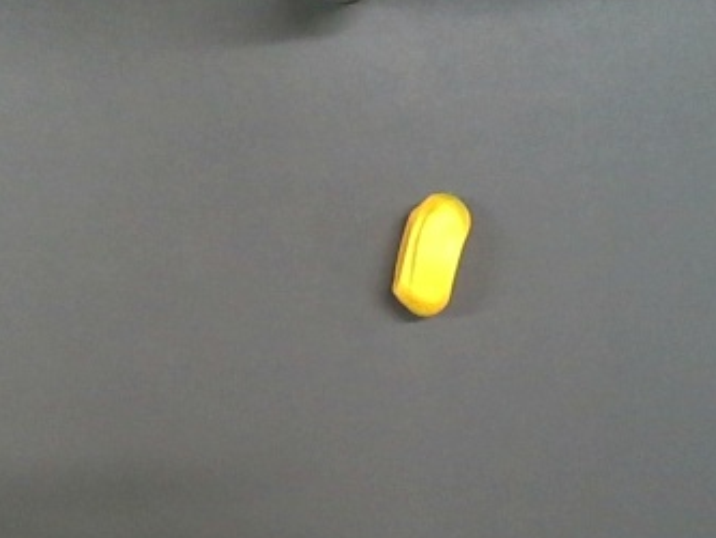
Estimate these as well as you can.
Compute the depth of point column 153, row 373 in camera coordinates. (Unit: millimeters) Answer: 597
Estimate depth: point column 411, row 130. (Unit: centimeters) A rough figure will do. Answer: 59
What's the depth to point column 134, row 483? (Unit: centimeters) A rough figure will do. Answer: 60
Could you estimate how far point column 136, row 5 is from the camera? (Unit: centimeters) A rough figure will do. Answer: 57
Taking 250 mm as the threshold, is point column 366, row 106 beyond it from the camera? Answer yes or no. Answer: Yes
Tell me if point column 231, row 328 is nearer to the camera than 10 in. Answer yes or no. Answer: No
